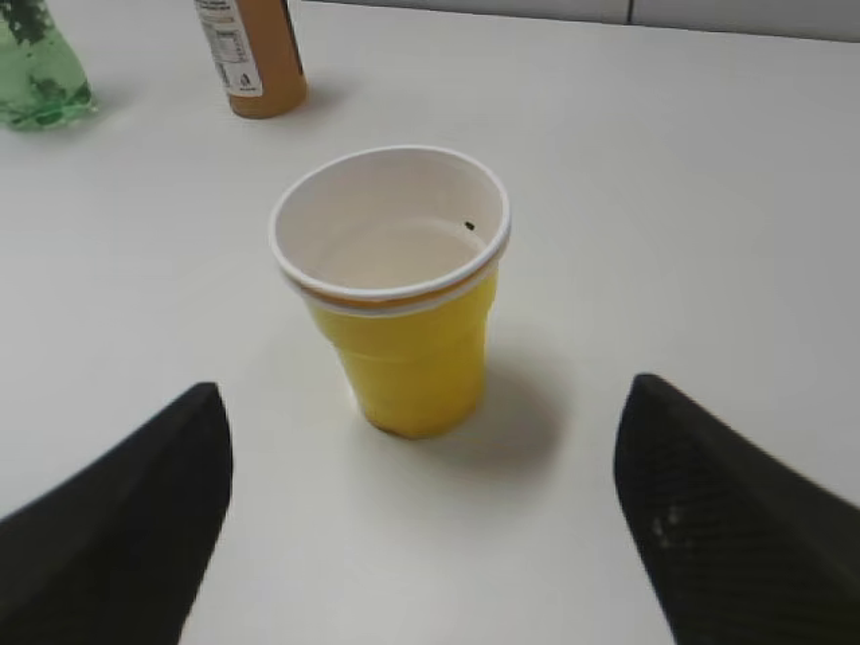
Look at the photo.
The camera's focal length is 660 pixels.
Q: How far must the fingertips go to be at the white cap @ (390, 222)?
A: 11.7 centimeters
